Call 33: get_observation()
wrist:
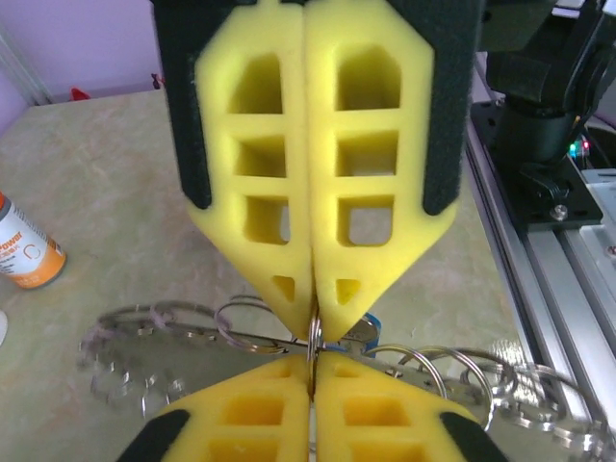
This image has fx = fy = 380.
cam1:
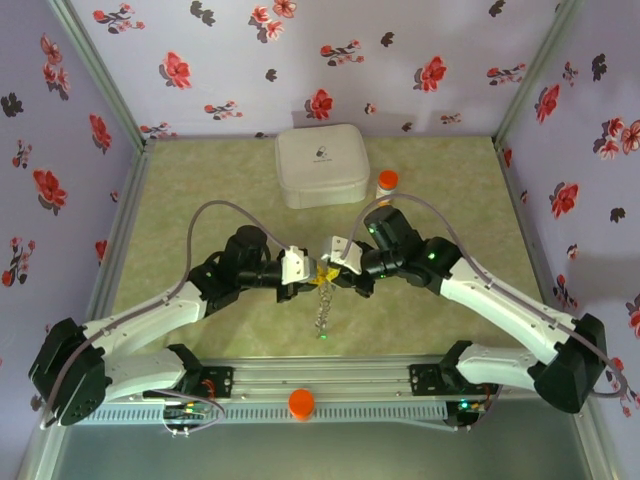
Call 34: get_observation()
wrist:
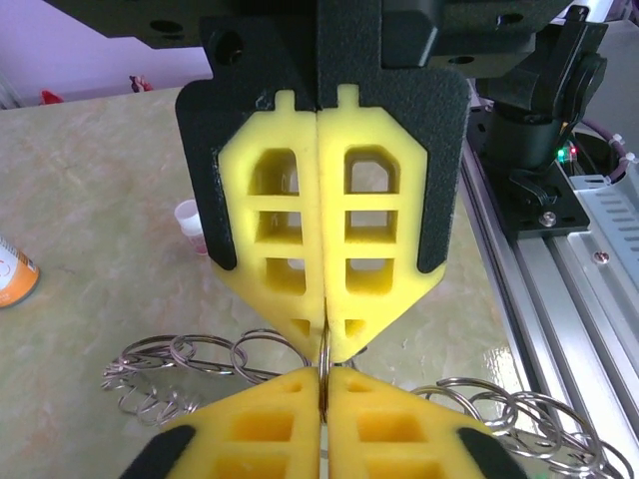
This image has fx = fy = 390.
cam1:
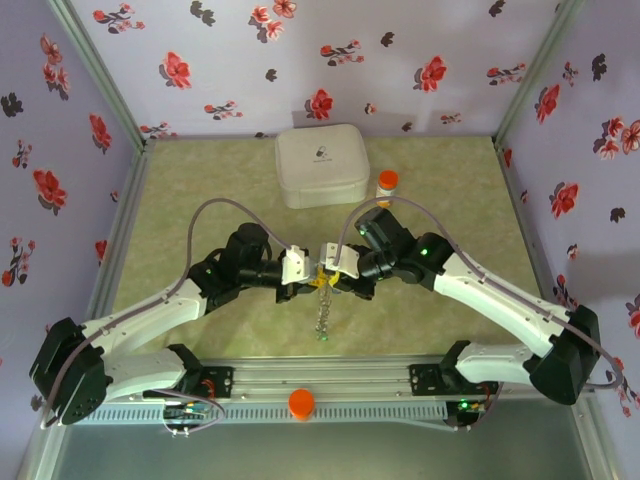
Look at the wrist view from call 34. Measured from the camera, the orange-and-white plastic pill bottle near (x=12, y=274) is 358mm away.
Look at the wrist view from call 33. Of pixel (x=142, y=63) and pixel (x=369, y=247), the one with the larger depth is pixel (x=142, y=63).
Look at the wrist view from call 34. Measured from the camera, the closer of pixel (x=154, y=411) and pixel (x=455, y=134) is pixel (x=455, y=134).
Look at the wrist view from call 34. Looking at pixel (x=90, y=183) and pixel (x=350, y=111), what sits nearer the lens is pixel (x=350, y=111).
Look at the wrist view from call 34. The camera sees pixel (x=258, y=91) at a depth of 72mm.
